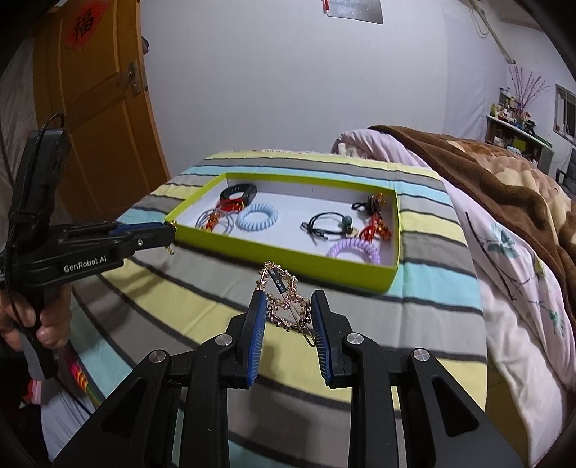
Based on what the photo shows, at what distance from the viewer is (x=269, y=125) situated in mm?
1236

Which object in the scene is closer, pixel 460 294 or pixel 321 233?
pixel 460 294

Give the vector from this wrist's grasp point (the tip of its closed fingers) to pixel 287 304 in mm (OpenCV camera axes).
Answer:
(0, 2, 4)

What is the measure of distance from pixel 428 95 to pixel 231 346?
189.1 cm

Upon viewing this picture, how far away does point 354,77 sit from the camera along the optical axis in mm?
1069

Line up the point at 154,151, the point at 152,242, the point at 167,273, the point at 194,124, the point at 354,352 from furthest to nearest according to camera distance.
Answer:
the point at 194,124 > the point at 154,151 > the point at 167,273 > the point at 152,242 > the point at 354,352

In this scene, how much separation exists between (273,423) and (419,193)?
0.37 metres

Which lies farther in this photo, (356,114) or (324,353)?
(356,114)

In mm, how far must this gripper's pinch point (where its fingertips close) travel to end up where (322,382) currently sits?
71

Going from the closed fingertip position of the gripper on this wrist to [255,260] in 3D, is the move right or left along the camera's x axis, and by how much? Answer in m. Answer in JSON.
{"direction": "left", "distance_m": 0.033}

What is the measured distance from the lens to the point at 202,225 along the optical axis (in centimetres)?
28.0

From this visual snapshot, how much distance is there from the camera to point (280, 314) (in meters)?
0.14

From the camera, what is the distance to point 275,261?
0.22 m

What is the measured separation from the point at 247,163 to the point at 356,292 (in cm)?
39.0

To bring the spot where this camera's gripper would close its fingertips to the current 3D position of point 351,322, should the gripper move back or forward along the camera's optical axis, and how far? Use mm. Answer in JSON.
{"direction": "forward", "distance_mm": 45}

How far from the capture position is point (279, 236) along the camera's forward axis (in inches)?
10.45

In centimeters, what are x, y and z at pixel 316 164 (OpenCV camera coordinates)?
(6.3, -16.2, 44.1)

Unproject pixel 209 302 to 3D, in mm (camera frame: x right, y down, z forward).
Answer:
(-75, 59, 201)

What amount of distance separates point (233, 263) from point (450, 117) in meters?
2.04

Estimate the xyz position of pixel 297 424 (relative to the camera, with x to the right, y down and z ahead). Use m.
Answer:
(0.007, 0.124, 0.112)

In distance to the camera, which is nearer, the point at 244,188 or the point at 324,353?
the point at 324,353

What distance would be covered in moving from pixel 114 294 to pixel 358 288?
0.28m

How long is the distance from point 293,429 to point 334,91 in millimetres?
1501

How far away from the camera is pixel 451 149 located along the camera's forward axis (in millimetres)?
529

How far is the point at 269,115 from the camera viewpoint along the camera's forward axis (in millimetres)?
1195

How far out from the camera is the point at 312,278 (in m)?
0.21

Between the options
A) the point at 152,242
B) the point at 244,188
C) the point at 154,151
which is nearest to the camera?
the point at 152,242
